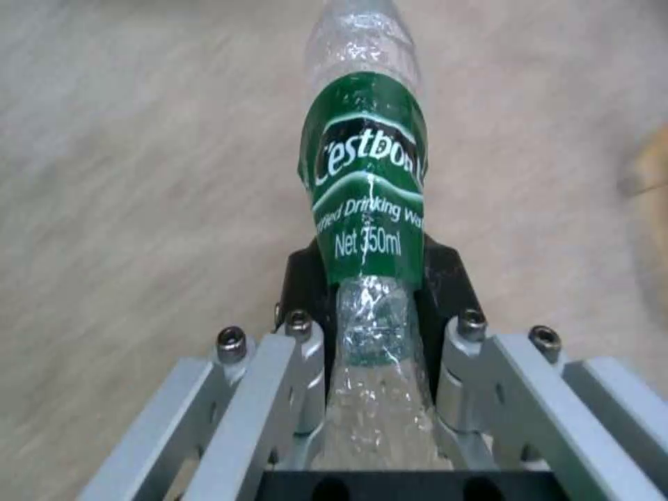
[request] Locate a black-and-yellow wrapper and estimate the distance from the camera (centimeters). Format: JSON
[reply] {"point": null, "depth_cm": null}
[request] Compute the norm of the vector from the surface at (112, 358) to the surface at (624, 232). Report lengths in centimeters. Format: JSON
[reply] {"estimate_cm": 42.2}
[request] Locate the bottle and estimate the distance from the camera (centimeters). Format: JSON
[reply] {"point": [365, 181], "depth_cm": 10.2}
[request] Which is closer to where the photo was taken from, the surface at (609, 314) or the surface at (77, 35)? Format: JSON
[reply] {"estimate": "surface at (77, 35)"}
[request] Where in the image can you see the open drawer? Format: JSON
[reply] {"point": null}
